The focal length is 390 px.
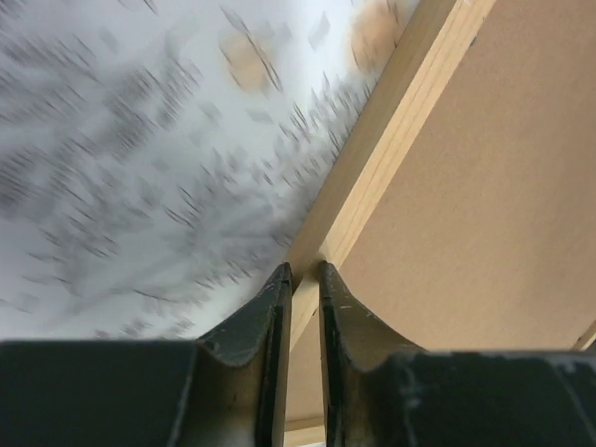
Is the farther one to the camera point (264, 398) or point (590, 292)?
point (590, 292)

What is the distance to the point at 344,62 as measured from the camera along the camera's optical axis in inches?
4.89

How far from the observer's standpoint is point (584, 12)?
15.3 centimetres

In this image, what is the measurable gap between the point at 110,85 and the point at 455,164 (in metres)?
0.136

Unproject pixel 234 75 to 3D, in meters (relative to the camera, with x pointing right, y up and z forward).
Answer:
(-0.018, 0.042, 0.112)

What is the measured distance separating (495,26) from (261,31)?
3.52 inches

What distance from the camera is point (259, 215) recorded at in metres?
0.141

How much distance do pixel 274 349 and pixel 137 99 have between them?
0.241ft

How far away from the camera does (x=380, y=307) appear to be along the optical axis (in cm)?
19.9

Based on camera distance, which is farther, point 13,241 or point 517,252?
point 517,252

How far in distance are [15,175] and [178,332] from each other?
0.080m

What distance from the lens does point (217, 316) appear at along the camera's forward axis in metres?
0.158

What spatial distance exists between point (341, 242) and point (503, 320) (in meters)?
0.194

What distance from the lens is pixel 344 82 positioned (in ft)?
0.421

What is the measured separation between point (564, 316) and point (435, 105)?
28.7 cm

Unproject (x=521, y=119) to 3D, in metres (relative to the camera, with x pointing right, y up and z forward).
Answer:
(0.102, 0.047, 0.172)

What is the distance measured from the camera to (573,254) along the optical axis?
0.275 m

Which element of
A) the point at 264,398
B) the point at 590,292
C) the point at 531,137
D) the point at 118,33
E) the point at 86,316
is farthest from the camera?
the point at 590,292

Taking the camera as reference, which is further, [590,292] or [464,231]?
[590,292]

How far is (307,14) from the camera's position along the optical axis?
11.1 cm

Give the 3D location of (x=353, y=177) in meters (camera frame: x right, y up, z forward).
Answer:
(0.020, 0.017, 0.141)

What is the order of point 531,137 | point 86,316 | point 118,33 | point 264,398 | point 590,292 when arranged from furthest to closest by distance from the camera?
point 590,292 → point 531,137 → point 86,316 → point 118,33 → point 264,398

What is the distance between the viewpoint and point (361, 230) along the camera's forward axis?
15.4 cm
